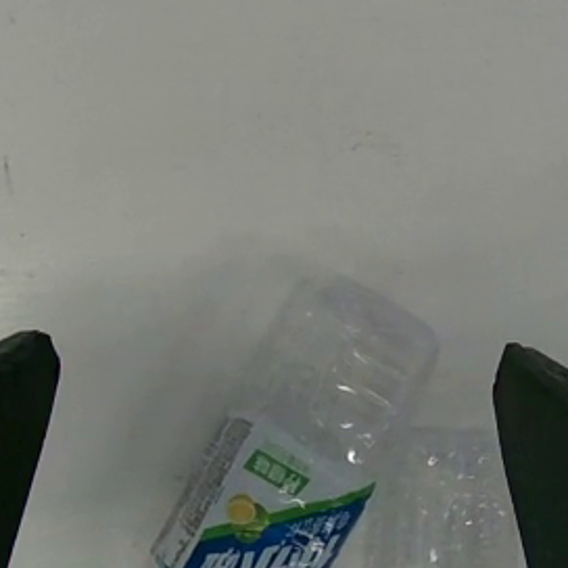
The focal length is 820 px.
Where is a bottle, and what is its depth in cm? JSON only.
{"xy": [259, 525], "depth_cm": 30.5}
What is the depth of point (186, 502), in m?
0.330
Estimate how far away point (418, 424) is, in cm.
39.4
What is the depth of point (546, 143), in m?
0.430
